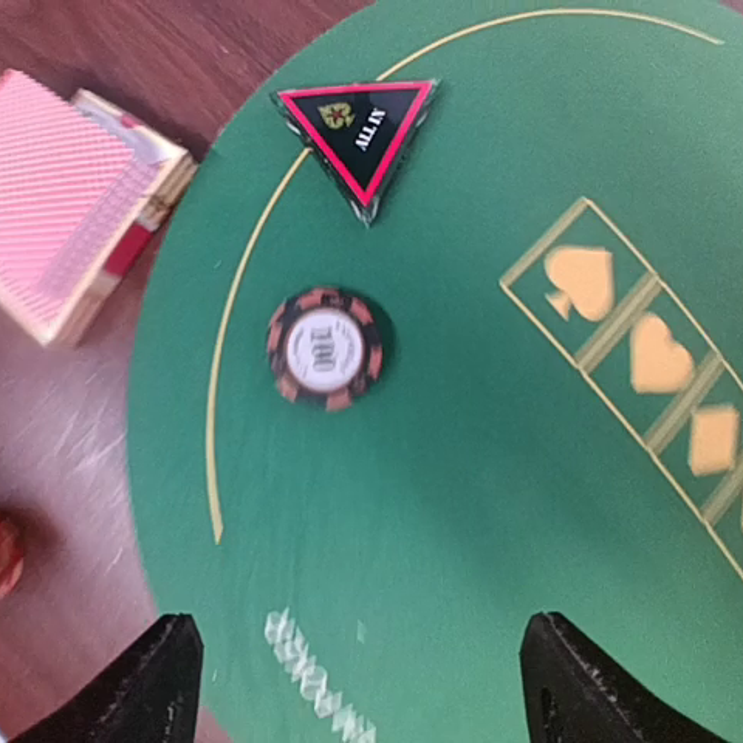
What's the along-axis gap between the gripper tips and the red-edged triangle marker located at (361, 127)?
The axial distance from the jaws to the red-edged triangle marker located at (361, 127) is 144 millimetres.
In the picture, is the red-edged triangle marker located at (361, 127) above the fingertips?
Yes.
